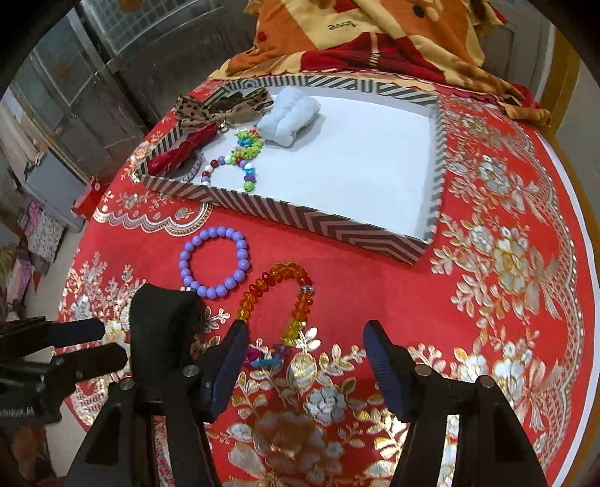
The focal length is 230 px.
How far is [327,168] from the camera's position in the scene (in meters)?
0.207

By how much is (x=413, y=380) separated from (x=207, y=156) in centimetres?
29.9

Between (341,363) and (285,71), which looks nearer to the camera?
(341,363)

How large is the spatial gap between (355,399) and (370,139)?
0.244m

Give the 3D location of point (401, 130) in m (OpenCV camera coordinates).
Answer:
(0.114, -0.157, 0.217)

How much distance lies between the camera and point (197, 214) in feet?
0.706

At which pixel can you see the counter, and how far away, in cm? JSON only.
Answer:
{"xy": [412, 299], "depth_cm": 15.1}

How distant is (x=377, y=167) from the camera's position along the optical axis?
0.199 meters

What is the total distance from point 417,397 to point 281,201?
0.138 m

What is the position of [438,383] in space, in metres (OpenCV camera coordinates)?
(0.049, 0.042, 0.064)

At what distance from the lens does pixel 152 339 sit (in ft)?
0.401

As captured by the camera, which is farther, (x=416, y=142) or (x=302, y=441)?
(x=416, y=142)

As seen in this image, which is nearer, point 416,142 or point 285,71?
point 416,142

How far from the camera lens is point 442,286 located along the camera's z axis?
150mm

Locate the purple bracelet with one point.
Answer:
(215, 262)

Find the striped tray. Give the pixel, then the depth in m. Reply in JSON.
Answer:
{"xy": [300, 221], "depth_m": 0.170}

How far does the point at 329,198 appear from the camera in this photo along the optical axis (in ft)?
0.632

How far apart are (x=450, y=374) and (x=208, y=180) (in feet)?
0.937

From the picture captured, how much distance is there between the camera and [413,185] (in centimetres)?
18.5

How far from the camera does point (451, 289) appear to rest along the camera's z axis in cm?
14.8
